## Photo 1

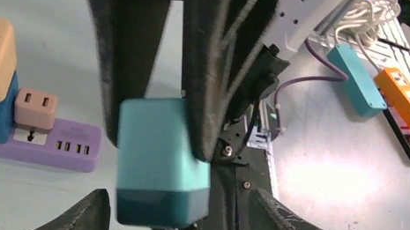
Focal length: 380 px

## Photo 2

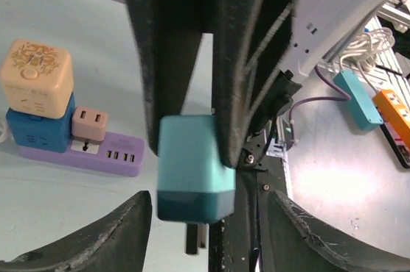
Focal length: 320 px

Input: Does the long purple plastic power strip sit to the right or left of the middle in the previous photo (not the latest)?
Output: Left
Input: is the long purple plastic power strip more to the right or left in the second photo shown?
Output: Left
